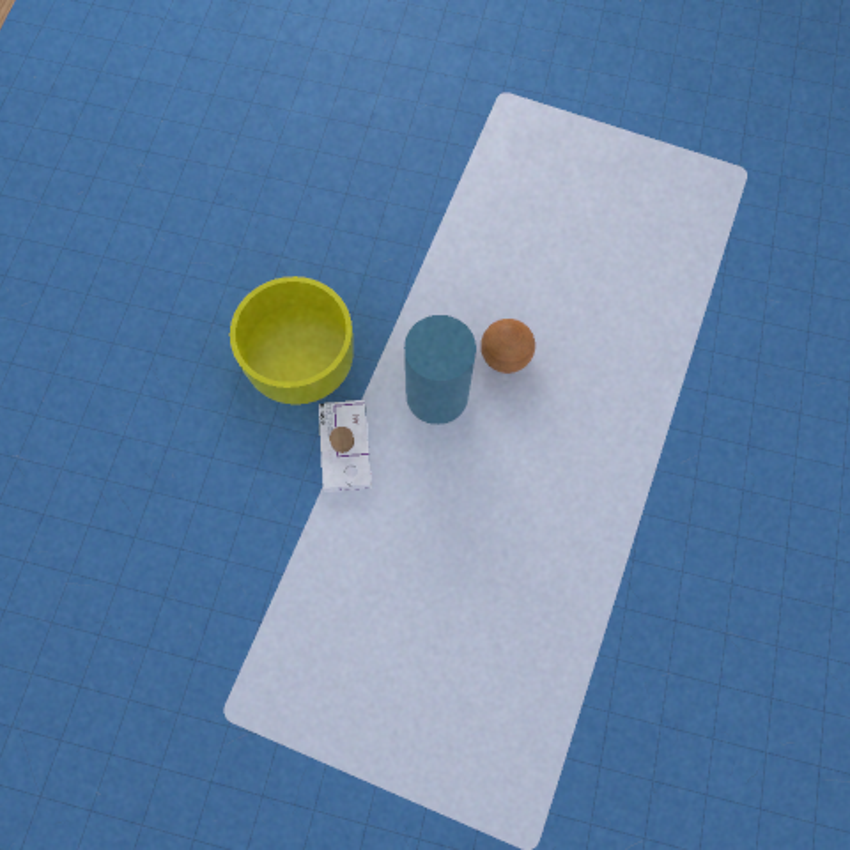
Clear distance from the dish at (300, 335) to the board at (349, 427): 0.6 centimetres
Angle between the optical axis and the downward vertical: 19 deg
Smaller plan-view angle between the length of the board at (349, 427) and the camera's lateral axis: 85 deg
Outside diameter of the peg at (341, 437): 1.7 centimetres
